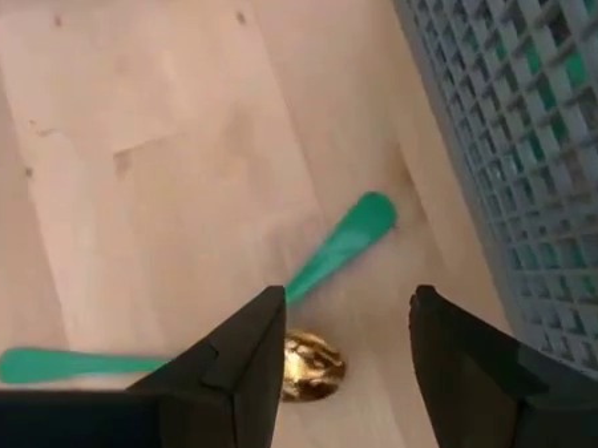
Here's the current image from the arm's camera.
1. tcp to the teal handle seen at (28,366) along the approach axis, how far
around 0.074 m
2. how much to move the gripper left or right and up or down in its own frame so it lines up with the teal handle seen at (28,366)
left: 0.145 m and down: 0.078 m
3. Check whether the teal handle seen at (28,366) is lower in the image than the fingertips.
yes
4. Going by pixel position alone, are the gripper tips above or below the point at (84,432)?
above
